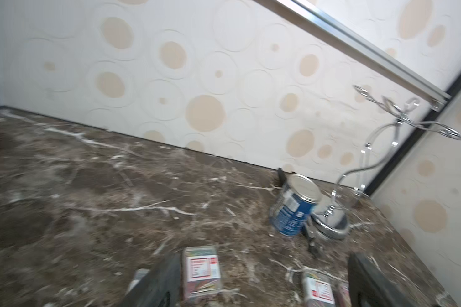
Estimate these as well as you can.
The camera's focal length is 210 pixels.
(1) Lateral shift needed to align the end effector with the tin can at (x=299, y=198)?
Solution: Right by 3.1 inches
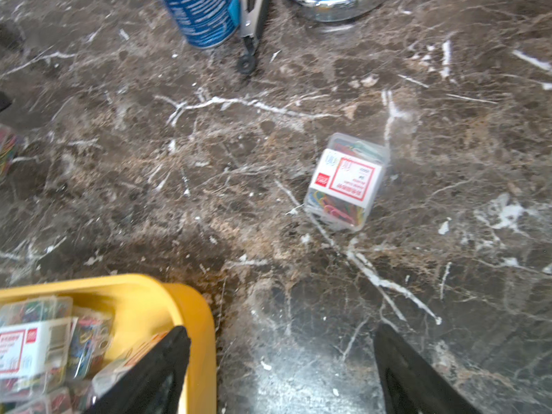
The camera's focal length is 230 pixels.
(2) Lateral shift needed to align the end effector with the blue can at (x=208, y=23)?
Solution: Left by 3.4 inches
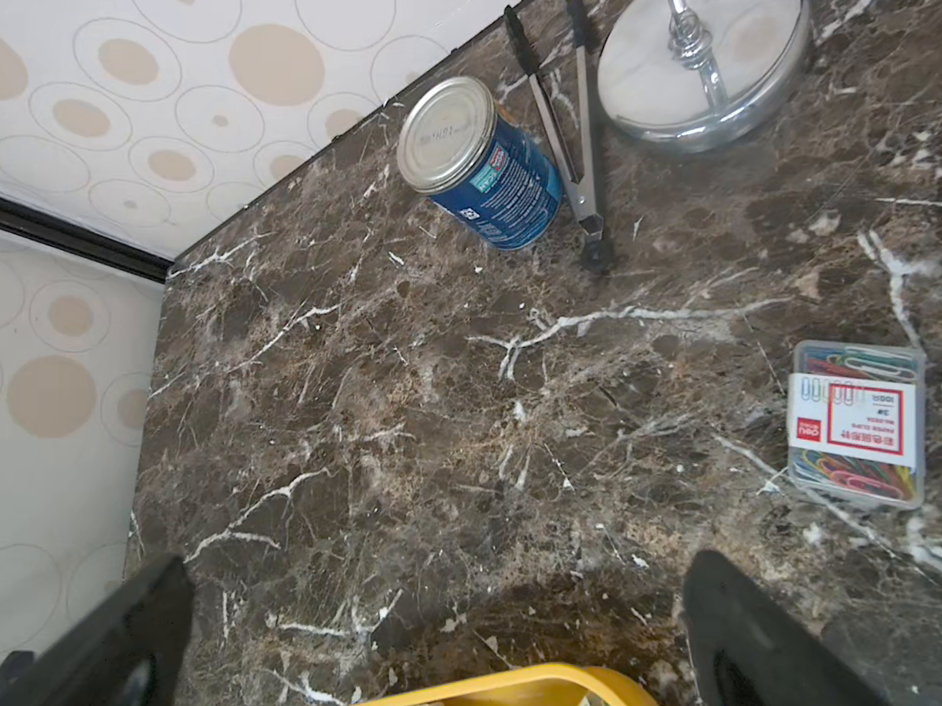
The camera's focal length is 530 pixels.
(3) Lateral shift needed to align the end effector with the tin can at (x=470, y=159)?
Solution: Right by 0.7 inches
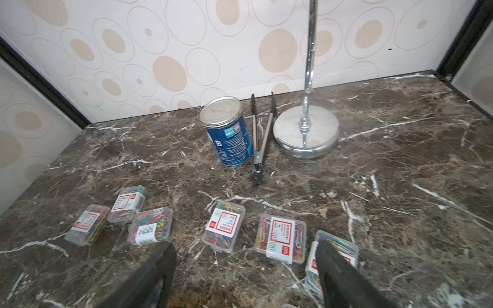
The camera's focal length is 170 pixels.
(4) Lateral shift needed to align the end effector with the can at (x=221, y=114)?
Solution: Left by 1.8 inches
